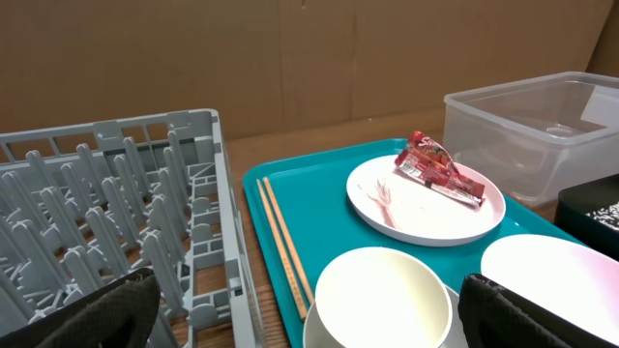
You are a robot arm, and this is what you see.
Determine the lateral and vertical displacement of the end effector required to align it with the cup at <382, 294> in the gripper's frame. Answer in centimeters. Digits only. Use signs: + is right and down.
[+4.4, +7.4]
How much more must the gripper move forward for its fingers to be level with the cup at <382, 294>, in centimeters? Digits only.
6.6
